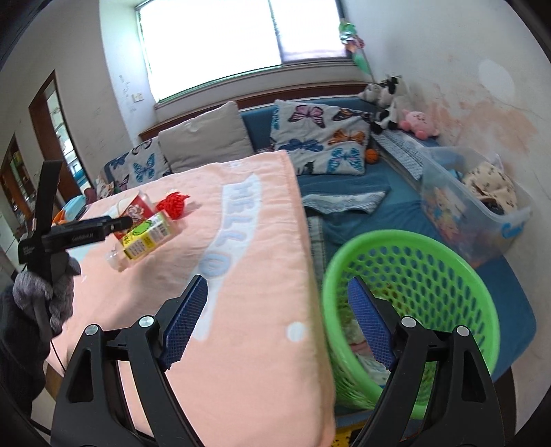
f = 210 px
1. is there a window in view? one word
Yes
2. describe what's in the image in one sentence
A long table with a few items at its far left end stands beside a blue bench seat with patterned cushions, with a green basket and a clear plastic bin on the right and black gripper jaws at the bottom.
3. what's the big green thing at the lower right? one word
Basket
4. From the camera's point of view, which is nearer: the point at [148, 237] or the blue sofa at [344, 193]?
the point at [148, 237]
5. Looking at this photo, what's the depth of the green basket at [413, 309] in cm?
31.3 centimetres
